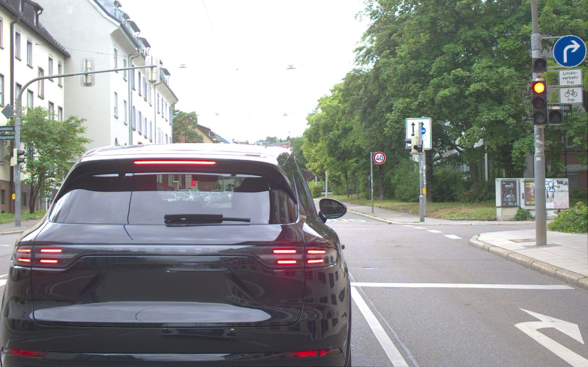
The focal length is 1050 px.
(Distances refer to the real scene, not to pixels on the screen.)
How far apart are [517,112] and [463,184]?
2081 centimetres

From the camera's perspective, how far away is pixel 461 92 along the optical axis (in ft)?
134

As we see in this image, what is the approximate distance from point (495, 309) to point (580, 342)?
232cm

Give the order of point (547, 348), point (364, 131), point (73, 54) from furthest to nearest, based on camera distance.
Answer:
point (73, 54)
point (364, 131)
point (547, 348)

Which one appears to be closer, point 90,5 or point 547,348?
point 547,348

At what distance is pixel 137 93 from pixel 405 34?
31.0 metres

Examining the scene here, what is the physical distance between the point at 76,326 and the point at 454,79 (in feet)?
124

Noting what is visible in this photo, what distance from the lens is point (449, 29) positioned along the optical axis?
42479 mm

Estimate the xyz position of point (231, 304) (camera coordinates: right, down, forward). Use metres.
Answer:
(-0.30, 0.62, 5.25)

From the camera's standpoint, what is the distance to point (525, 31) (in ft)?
137

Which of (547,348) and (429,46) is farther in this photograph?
(429,46)

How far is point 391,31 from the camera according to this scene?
53.0 m

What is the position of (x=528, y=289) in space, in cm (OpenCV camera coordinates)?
(312, 144, 1385)

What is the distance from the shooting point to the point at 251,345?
5290 mm

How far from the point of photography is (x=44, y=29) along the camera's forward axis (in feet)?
194

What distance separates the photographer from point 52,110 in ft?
176

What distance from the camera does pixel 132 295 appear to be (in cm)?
534

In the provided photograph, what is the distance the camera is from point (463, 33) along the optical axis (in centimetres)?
4383

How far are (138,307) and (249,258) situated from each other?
0.61 m

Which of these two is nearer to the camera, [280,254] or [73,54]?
[280,254]

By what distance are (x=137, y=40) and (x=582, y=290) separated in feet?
202

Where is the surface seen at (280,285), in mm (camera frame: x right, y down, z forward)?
(-58, 541, 5390)

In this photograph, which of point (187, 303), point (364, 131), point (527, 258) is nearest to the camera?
point (187, 303)
